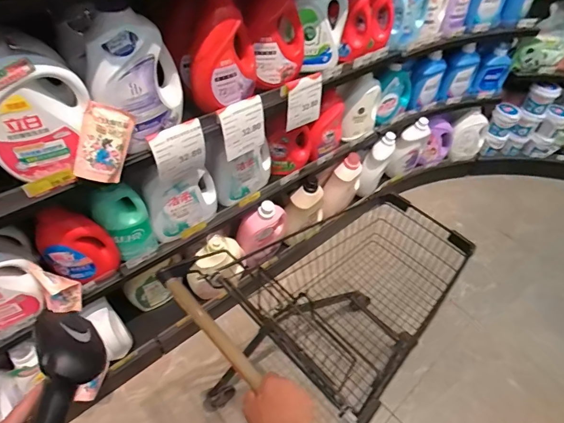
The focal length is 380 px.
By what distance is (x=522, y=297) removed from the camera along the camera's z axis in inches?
64.91

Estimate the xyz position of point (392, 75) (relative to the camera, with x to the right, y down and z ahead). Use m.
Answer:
(0.427, -0.522, 1.452)

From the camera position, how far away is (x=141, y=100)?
2.795 feet

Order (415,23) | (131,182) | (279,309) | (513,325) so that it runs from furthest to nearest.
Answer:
(513,325)
(415,23)
(279,309)
(131,182)

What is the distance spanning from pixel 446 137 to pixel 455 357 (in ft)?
3.42

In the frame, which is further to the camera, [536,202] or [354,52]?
[536,202]

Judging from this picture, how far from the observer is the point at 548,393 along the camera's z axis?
1363 millimetres

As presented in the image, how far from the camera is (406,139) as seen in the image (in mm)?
1712

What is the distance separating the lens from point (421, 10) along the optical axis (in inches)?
50.92

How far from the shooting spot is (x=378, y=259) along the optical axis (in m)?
1.25

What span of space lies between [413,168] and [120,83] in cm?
149.2

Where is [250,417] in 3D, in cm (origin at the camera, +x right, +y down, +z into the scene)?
(-4.5, 29.9, 54.0)

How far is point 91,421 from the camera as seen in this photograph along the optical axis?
48.93 inches

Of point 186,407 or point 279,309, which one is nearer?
point 279,309

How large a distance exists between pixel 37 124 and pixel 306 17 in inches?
27.92

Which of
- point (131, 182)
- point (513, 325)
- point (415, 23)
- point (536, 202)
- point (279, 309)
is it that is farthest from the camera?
point (536, 202)

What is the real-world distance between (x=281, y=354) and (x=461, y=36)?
1.43 metres

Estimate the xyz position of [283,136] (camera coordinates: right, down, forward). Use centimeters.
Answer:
(0.8, -25.4, 130.9)

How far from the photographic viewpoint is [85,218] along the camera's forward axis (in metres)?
0.98

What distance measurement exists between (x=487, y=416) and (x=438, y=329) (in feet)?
1.14

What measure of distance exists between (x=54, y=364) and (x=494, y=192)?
2120mm

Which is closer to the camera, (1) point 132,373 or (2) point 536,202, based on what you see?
(1) point 132,373

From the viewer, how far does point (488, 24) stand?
1.47 metres
